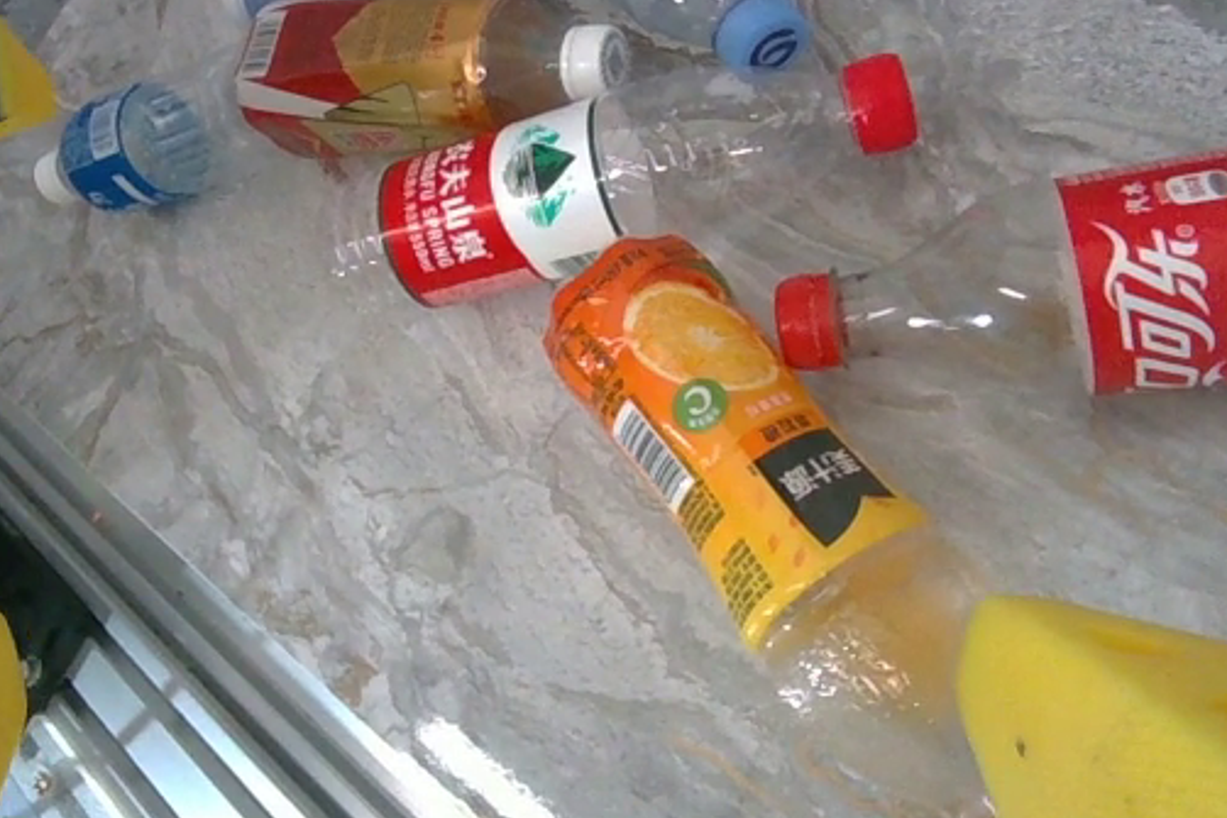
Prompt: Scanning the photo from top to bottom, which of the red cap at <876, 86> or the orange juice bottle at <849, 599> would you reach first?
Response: the red cap

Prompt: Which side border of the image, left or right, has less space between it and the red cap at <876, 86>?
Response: right

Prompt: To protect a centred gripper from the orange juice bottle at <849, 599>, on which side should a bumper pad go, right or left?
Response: right

